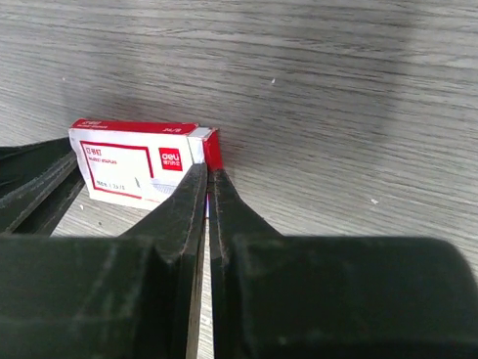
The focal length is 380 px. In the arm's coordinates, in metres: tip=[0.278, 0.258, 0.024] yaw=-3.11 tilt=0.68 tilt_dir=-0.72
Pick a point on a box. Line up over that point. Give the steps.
Box: pixel (144, 159)
Where the gripper would land: (218, 165)
Error right in the image ≈ -0.029 m
Error up in the image ≈ 0.001 m
Image right, in the arm's axes = (cos(yaw), sin(yaw)) = (cos(-3.11), sin(-3.11)) = (-1.000, -0.032)
Image up, in the arm's axes = (-sin(yaw), cos(yaw)) = (0.032, -1.000)
Move = error right × image right + error up × image up = -0.029 × (-1.000, -0.032) + 0.001 × (0.032, -1.000) = (0.029, 0.000) m
Target = tip + move = (0.278, 0.258) + (0.029, 0.000) = (0.307, 0.258) m
Length of the move = √(0.029² + 0.000²) = 0.029 m
Lined up before the move (within 0.02 m)? 0.029 ≥ 0.02, so no
